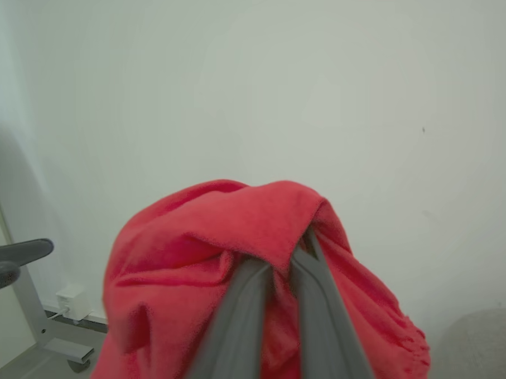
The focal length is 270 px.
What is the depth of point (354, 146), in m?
0.506
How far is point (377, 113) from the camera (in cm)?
47.8
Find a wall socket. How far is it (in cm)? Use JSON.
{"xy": [73, 301], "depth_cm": 84.4}
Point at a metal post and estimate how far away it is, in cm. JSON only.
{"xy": [30, 303], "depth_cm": 73.3}
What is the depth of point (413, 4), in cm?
41.5
